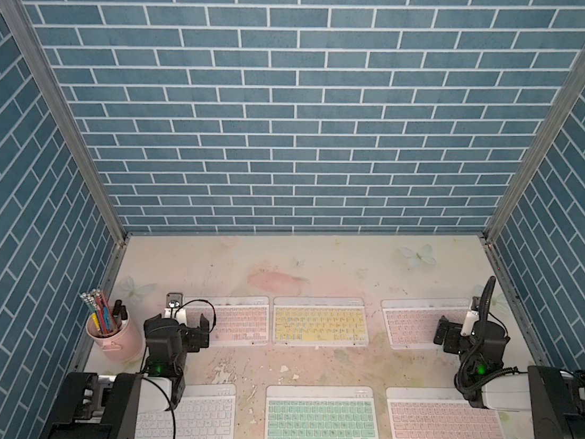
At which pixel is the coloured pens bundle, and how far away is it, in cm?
(107, 321), 88.3 cm
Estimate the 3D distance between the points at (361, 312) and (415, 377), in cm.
21.5
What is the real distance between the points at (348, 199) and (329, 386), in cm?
55.3
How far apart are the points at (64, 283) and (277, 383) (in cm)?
58.4
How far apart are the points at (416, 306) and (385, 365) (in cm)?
20.4
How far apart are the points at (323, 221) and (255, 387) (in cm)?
56.9
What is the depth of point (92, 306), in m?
0.854
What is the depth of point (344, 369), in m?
0.949
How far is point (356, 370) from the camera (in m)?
0.949
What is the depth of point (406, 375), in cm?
94.0
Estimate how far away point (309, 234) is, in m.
1.267
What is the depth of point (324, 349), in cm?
98.4
